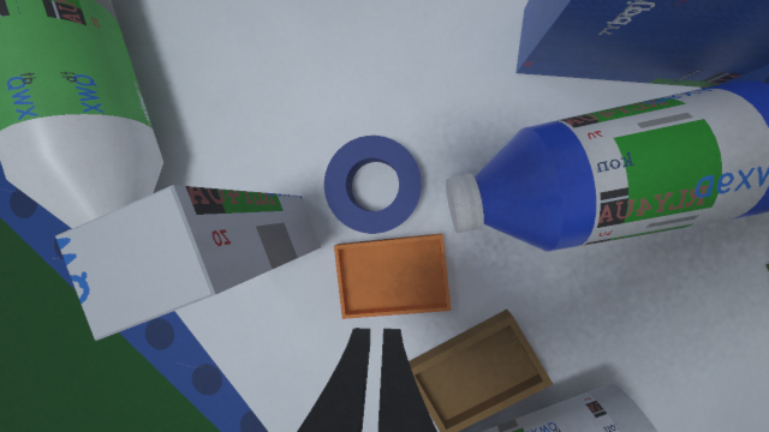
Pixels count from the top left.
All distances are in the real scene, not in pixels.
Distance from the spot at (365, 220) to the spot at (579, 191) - 0.110 m
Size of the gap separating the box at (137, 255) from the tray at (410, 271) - 0.011 m
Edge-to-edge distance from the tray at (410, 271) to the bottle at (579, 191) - 0.014 m
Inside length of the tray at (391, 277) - 0.064 m
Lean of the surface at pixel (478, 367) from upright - 90 degrees
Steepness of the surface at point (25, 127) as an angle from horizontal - 11 degrees
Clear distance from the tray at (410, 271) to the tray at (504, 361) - 0.019 m
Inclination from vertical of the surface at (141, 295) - 90 degrees
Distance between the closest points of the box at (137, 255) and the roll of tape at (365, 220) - 0.020 m
